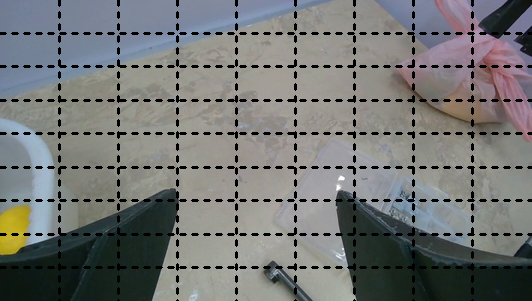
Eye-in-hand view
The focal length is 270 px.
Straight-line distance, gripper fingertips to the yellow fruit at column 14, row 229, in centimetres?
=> About 33.8 centimeters.
